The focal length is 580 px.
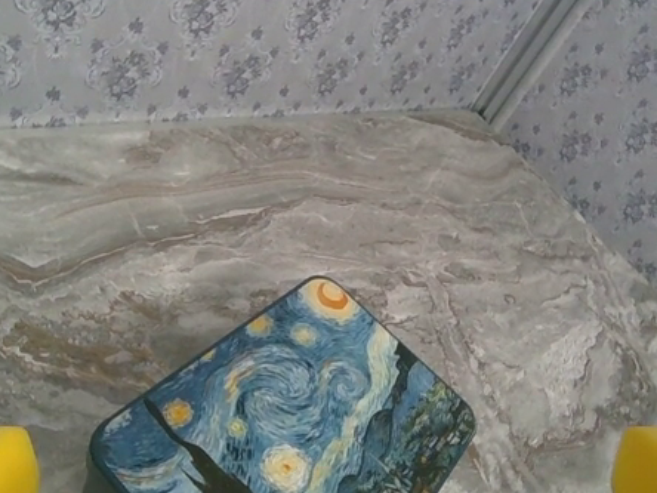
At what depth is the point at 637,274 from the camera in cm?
67.6

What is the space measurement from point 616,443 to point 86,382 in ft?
1.33

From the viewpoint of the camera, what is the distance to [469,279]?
542 mm

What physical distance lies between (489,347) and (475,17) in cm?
41.8

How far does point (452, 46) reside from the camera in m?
0.71

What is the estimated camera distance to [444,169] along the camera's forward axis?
0.66 m

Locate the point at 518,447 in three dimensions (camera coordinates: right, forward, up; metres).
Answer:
(0.139, 0.426, -0.147)

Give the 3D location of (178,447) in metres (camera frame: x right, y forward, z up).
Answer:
(-0.065, 0.249, -0.087)

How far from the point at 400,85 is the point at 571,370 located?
0.39 metres

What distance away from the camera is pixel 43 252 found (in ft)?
1.24

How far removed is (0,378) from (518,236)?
1.654 ft

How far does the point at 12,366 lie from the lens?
12.53 inches

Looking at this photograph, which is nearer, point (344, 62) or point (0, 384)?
point (0, 384)

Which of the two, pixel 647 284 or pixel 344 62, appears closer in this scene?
pixel 344 62

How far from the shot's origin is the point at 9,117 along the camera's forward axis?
1.486 feet

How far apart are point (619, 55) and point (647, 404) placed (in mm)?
436

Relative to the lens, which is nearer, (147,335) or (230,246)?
(147,335)

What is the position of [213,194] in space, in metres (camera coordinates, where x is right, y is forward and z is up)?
(-0.095, 0.480, 0.043)

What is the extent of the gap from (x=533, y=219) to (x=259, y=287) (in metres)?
0.37

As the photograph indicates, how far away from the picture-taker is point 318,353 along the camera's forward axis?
315mm

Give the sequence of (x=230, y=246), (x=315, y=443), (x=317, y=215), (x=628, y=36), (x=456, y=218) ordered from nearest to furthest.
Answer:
(x=315, y=443) < (x=230, y=246) < (x=317, y=215) < (x=456, y=218) < (x=628, y=36)

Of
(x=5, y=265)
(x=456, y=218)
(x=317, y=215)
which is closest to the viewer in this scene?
(x=5, y=265)

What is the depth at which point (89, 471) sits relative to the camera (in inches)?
9.42
